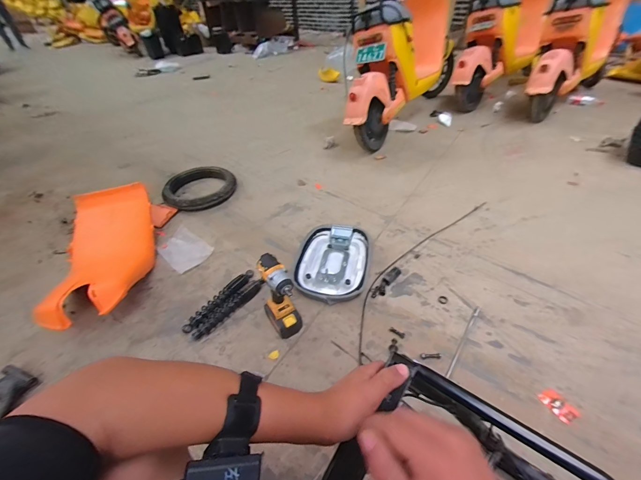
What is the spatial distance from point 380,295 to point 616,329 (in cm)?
69.1

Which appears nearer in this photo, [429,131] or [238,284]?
[238,284]

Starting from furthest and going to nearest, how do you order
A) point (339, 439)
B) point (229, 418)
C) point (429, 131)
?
point (429, 131), point (339, 439), point (229, 418)

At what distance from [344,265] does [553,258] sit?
2.501ft

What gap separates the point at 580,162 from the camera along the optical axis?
1.578 metres

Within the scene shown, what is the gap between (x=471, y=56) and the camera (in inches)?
76.10

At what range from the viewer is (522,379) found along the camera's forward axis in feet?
2.546

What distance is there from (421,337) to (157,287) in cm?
91.9

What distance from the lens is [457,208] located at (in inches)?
52.52

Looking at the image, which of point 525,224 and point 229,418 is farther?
point 525,224

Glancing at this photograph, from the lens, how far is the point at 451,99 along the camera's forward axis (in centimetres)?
231.8

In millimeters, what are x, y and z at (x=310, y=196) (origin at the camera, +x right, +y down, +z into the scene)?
(-48, -216, 1458)

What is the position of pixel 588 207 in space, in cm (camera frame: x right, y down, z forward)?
(119.4, -14.5, 130.1)

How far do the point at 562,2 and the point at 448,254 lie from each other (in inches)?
73.01

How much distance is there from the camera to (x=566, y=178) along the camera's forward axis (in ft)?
4.912

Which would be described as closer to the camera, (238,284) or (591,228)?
(238,284)

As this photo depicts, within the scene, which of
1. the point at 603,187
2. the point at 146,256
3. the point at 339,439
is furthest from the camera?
the point at 603,187

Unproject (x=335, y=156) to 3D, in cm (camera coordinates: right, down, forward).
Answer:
(9.1, -51.0, 179.3)

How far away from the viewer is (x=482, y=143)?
1.800 metres

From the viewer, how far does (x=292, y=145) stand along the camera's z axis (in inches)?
79.32

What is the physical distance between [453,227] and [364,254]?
44.2 centimetres

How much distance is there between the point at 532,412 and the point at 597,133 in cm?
197.1

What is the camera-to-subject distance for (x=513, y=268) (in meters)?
1.051
